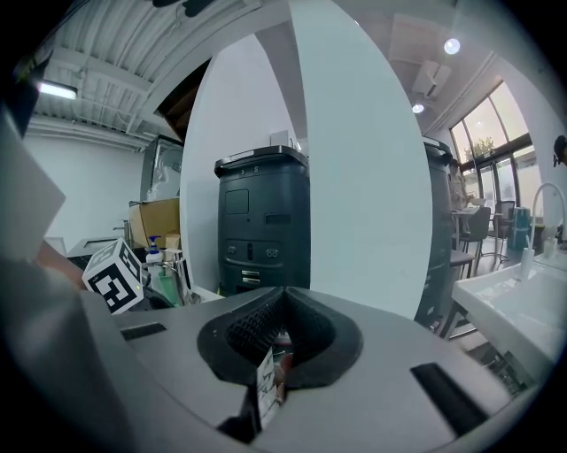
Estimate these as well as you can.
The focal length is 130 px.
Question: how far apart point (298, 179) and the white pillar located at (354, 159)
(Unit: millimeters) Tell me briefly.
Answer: Point (298, 179) and the white pillar located at (354, 159) sit about 438 mm from each other.

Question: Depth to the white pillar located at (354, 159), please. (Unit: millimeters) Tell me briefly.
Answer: The distance between the lens and the white pillar located at (354, 159) is 193 mm.

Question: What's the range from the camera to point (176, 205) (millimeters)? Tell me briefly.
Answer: Point (176, 205) sits 752 mm from the camera.

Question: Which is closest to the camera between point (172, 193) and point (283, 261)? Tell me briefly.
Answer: Weighing point (172, 193) against point (283, 261) for camera distance, the nearer is point (283, 261).

